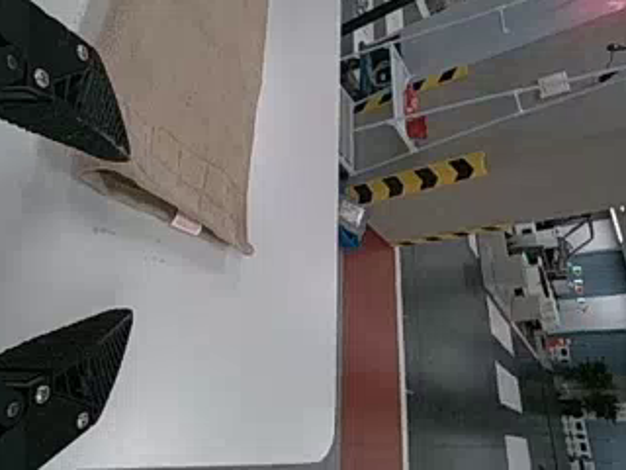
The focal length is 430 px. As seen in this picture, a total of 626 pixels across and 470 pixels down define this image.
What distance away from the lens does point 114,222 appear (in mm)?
277

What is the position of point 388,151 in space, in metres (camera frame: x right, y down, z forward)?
(0.437, -0.489, 2.526)

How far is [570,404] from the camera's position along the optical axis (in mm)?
12285

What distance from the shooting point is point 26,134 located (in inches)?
9.23

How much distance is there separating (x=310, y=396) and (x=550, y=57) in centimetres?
243.8

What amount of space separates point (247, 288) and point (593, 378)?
14.515 meters

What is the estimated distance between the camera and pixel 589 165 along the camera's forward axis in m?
2.167

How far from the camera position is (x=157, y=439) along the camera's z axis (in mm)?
277

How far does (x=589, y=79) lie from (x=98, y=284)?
8.019 ft

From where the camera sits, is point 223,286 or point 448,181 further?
point 448,181

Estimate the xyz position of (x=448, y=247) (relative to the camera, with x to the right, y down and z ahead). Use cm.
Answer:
(153.7, 14.4, 493.7)

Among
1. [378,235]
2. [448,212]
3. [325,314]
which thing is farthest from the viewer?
[378,235]

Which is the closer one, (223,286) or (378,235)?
(223,286)

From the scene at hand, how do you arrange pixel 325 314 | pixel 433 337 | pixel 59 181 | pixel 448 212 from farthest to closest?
pixel 433 337
pixel 448 212
pixel 325 314
pixel 59 181

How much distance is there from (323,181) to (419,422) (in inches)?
119.95

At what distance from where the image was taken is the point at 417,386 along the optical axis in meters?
3.249

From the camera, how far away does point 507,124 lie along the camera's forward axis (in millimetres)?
2212

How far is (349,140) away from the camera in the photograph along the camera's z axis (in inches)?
102.39

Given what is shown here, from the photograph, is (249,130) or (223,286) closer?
(223,286)

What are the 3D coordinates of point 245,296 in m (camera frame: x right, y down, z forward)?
(-0.062, 0.056, 0.385)

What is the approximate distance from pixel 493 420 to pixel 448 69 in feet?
14.527

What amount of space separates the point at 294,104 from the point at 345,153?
2.032 meters

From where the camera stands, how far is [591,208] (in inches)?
100.00
